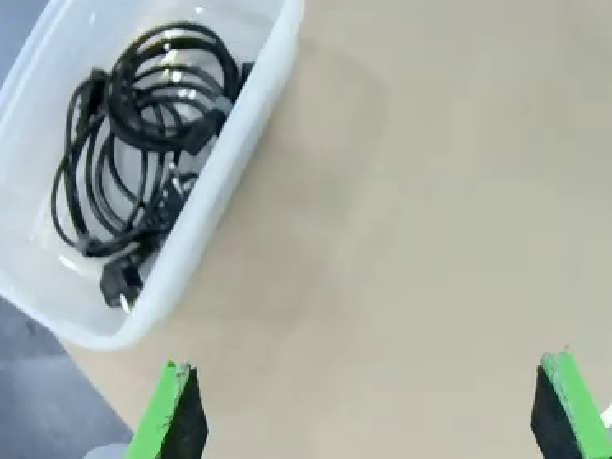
1. From the beige worktop located at (504, 142), how far is point (147, 347)? [metres] Number only.
0.374
2. From point (81, 81), how far is point (262, 158)? [metres] Number only.
0.194
3. From point (101, 430), how far is point (73, 278)? [metres] Number only.
1.118
